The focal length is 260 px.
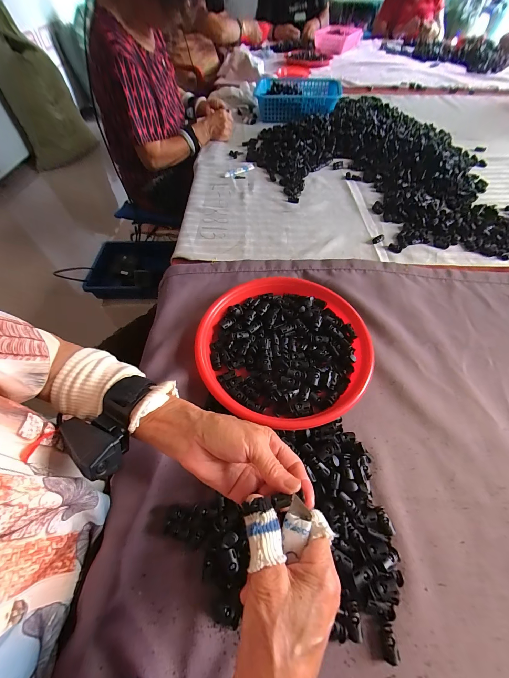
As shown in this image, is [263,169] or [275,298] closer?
[275,298]

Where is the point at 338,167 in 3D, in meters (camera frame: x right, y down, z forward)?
(0.241, -0.493, 0.749)

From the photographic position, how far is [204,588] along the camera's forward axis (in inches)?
10.21

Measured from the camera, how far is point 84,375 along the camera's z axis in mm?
270

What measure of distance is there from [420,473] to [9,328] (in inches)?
18.15

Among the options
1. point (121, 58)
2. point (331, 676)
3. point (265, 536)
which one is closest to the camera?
point (265, 536)

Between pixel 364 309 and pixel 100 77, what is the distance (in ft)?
3.058

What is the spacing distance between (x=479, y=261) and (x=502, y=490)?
437 mm

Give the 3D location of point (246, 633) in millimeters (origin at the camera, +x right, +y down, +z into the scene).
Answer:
(-5, 181, 160)

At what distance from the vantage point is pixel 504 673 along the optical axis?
231 millimetres

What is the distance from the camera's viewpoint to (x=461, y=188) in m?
0.644

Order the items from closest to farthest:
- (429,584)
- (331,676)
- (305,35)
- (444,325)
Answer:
(331,676)
(429,584)
(444,325)
(305,35)

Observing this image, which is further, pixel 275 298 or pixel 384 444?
pixel 275 298

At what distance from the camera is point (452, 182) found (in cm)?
65.5

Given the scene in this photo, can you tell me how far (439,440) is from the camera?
0.337m

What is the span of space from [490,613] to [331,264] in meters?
0.491

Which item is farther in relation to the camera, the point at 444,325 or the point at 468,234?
the point at 468,234

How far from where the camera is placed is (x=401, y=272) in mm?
500

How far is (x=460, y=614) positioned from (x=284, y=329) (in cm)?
35.5

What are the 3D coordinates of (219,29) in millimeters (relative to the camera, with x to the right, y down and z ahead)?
(-174, -1556, 1306)

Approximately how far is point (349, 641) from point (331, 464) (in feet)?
0.485

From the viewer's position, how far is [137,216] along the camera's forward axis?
3.292 feet

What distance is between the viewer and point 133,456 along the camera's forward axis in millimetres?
287
